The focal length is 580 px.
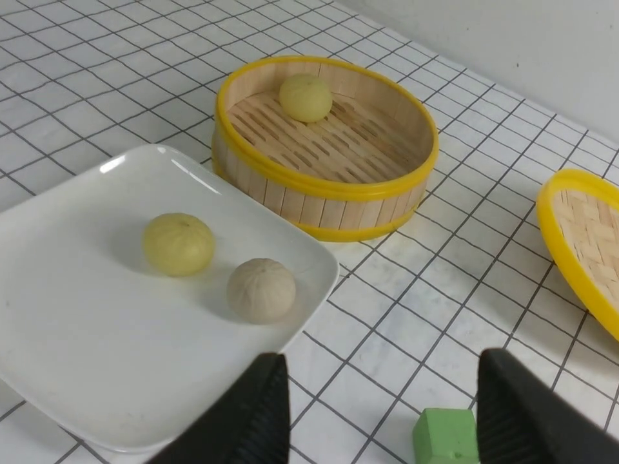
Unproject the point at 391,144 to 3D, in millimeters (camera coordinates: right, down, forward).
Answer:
(87, -94, 621)

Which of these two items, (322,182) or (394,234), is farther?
(394,234)

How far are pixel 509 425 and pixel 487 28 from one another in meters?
0.80

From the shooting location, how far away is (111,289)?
18.31 inches

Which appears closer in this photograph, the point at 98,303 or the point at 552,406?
the point at 552,406

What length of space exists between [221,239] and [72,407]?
0.18 meters

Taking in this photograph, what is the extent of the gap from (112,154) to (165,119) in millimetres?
81

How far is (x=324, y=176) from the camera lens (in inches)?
22.21

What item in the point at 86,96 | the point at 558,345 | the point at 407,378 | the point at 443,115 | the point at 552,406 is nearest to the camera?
the point at 552,406

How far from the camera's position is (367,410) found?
421 mm

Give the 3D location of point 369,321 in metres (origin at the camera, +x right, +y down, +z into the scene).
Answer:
(0.049, 0.074, 0.481)

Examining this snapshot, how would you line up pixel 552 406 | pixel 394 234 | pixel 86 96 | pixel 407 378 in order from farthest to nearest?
pixel 86 96
pixel 394 234
pixel 407 378
pixel 552 406

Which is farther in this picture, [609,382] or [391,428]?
[609,382]

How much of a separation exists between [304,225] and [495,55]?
1.492 ft

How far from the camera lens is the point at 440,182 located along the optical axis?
63.9 cm

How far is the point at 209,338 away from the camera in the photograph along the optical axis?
444 mm

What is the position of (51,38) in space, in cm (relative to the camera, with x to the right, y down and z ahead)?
(-30.5, -23.0, 73.3)

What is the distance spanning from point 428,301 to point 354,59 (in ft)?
1.41

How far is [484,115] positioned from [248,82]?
0.32m

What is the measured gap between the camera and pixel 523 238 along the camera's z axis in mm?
587

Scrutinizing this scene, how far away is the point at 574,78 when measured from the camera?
29.82 inches

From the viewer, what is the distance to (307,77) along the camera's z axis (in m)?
0.63

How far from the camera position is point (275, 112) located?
2.061 feet
